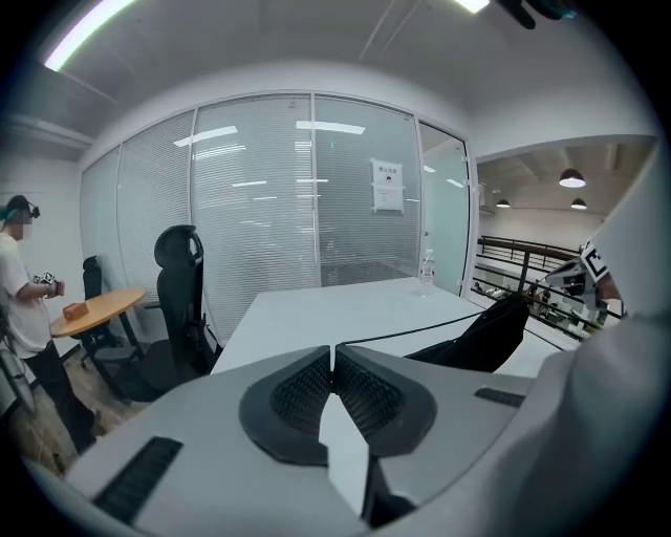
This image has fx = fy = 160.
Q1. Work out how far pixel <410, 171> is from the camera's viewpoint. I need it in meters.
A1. Maybe 1.350m.

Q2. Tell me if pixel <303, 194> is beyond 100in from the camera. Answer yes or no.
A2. No.

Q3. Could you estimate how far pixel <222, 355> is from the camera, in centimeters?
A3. Estimated at 36.2cm.

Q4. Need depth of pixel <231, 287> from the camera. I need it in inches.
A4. 48.8in, roughly.

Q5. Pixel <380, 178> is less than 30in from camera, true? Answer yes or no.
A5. No.

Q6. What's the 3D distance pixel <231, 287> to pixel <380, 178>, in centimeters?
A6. Approximately 165.3cm.

